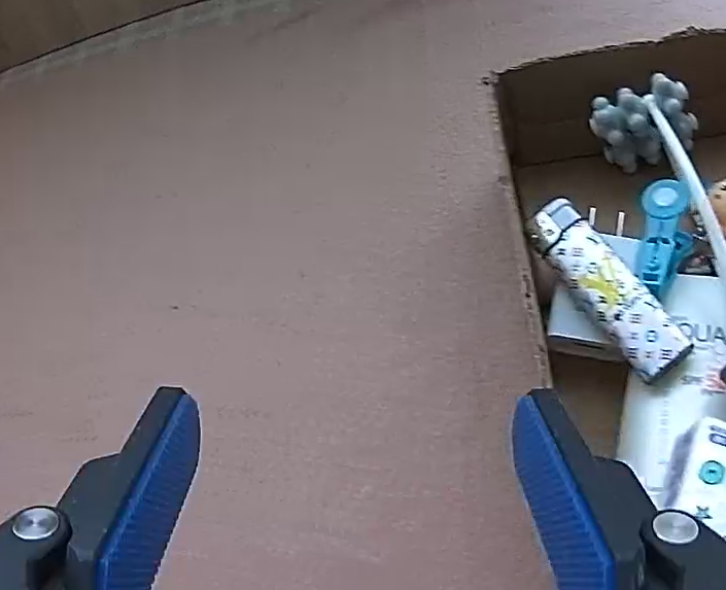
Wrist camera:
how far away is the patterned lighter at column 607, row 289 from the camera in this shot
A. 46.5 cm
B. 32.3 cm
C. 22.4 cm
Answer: C
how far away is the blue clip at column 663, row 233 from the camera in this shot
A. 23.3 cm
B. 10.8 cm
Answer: A
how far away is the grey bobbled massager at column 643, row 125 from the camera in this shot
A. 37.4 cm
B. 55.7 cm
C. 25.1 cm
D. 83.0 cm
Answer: C
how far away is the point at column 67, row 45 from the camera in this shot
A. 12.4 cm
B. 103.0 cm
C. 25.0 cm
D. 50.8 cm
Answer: D
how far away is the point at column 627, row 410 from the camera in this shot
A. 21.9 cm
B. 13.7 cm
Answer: A
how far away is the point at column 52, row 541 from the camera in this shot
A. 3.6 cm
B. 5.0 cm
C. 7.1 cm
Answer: C
